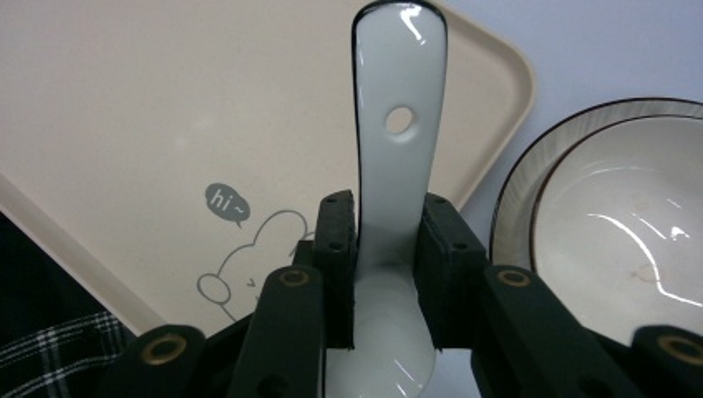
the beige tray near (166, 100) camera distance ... 0.233 m
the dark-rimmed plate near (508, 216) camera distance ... 0.176 m
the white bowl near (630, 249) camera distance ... 0.183 m
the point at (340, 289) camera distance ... 0.075 m
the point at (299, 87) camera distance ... 0.230 m
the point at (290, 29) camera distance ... 0.239 m
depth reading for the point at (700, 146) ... 0.146 m
